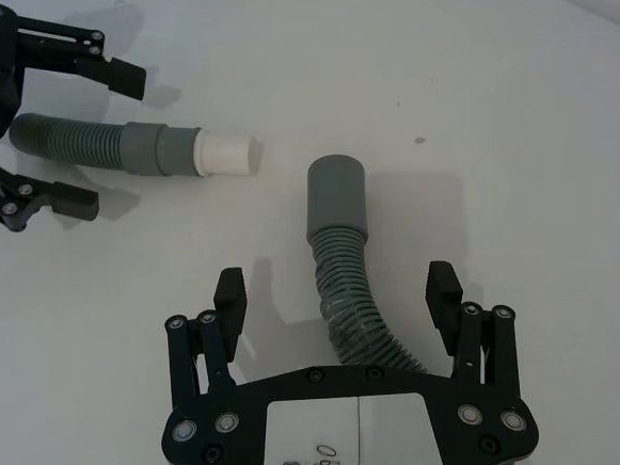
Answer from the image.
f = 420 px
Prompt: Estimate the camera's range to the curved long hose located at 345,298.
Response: 13.9 centimeters.

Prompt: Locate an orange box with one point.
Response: Not in this picture.

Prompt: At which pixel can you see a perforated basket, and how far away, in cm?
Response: Not in this picture.

